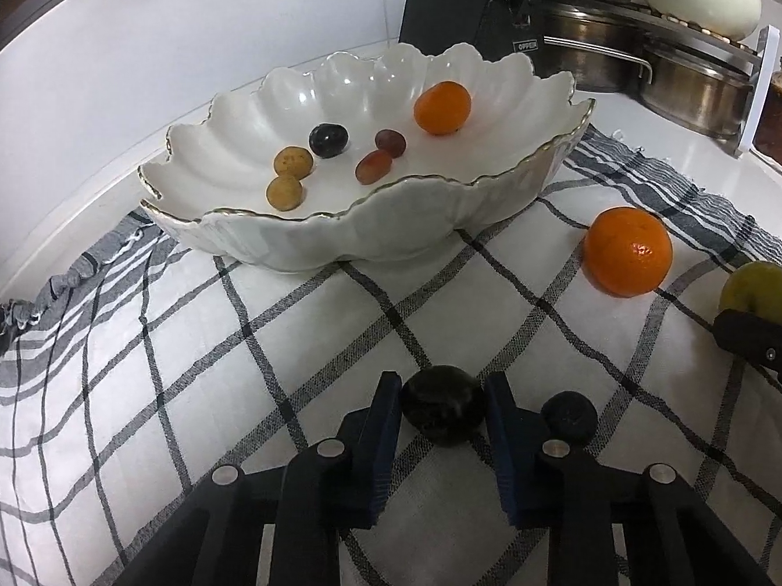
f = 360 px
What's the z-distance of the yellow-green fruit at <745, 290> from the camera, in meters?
0.12
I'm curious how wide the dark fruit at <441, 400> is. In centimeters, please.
3
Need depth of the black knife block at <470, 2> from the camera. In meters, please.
0.24
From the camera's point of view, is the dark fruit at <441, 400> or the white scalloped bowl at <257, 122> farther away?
white scalloped bowl
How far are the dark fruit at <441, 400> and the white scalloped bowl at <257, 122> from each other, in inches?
11
